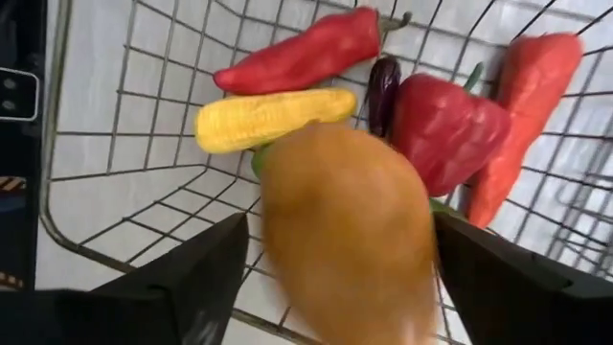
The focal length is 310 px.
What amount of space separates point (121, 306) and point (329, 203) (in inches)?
2.40

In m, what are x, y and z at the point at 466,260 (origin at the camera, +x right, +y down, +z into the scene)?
(0.043, 0.023, 0.083)

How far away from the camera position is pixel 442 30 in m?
0.231

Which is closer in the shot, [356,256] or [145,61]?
[356,256]

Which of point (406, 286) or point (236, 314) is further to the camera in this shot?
point (236, 314)

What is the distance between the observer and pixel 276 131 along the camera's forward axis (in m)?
0.211

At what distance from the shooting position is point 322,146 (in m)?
0.103

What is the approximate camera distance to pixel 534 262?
69 millimetres

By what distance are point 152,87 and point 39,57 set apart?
0.369ft

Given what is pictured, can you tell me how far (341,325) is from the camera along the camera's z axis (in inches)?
3.77

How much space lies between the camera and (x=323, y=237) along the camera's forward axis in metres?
0.096

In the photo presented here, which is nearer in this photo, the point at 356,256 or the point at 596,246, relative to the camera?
the point at 356,256

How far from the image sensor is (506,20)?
22.4cm

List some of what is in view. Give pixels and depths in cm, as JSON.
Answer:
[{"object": "yellow corn cob", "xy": [273, 119], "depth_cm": 20.8}, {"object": "long red pepper", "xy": [299, 53], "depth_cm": 21.3}, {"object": "red bell pepper", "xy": [448, 129], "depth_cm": 18.1}]

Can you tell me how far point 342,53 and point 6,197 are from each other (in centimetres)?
37.9

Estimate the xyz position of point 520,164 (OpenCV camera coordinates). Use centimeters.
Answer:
(13.9, -0.6, 20.3)

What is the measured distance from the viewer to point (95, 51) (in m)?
0.293

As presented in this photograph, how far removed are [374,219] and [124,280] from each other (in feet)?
0.211
